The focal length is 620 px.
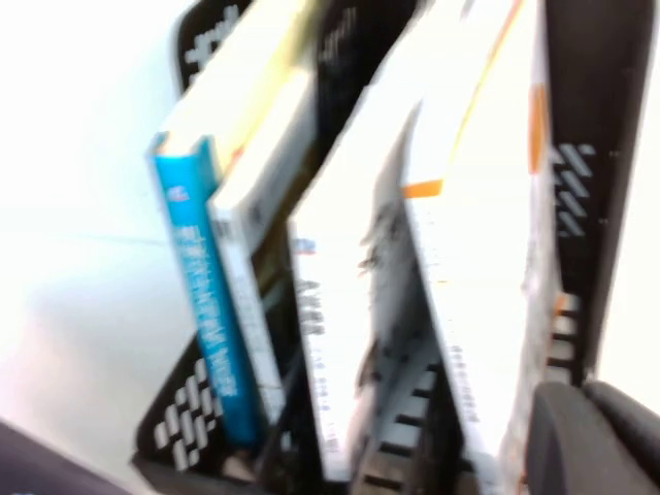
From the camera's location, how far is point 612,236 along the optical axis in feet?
1.175

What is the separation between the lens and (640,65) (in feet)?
1.110

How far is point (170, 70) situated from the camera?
0.476 meters

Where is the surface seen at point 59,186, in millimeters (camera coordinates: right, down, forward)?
(-258, -72, 605)

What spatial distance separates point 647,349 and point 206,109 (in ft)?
1.196

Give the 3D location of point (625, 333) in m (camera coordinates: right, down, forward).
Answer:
(0.223, 0.055, 0.474)

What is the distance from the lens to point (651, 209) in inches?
17.55

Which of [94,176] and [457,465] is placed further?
[94,176]

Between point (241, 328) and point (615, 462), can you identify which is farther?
point (241, 328)

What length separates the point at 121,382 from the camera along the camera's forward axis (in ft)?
1.689

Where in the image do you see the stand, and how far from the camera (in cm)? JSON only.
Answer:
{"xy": [578, 155], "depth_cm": 40.0}

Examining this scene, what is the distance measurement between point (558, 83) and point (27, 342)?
18.85 inches

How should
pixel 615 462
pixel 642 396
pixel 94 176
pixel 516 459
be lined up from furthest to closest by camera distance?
pixel 94 176, pixel 642 396, pixel 516 459, pixel 615 462

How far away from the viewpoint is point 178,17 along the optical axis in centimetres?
43.7

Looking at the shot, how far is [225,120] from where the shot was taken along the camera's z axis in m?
0.278

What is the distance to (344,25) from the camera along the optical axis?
1.175 ft

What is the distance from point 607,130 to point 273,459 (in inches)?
10.92

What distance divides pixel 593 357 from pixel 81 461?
36.5 cm
